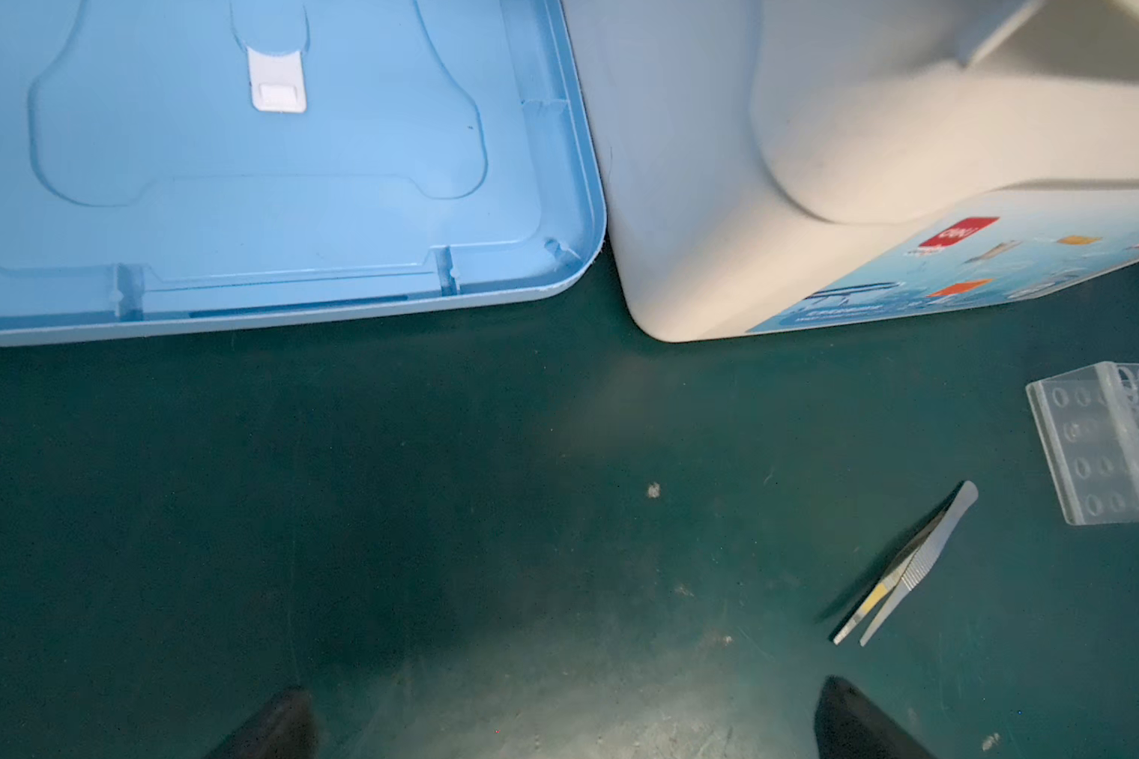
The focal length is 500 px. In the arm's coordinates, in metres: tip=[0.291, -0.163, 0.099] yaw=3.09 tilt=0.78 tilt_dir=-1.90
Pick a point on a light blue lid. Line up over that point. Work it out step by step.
Light blue lid: at (94, 189)
Going straight down, the gripper lands at: (491, 624)
Offset right in the picture ≈ -0.140 m
Offset up in the picture ≈ 0.133 m
Picture right, in the arm's axes = (cos(yaw), sin(yaw)) = (cos(3.09), sin(3.09)) = (-0.999, 0.052)
Picture up, in the arm's axes = (-sin(yaw), cos(yaw)) = (-0.052, -0.999)
Move = offset right × picture right + offset up × picture up = -0.140 × (-0.999, 0.052) + 0.133 × (-0.052, -0.999) = (0.133, -0.140) m
Goal = tip + move = (0.291, -0.163) + (0.133, -0.140) = (0.424, -0.303) m
Length of the move = √(0.133² + (-0.140)²) = 0.193 m
Already lined up (within 0.02 m)? 0.193 ≥ 0.02, so no
